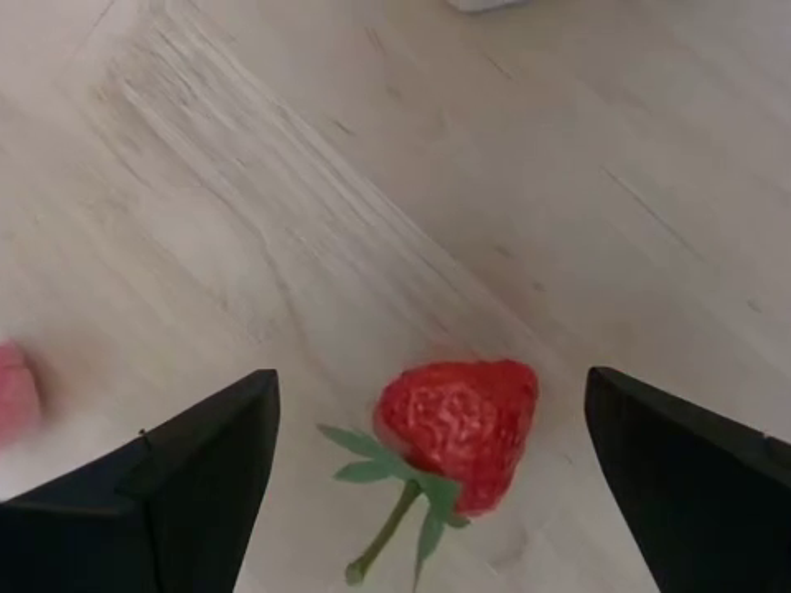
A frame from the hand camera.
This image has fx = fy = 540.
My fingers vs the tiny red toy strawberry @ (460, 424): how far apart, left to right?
0.4 cm right.
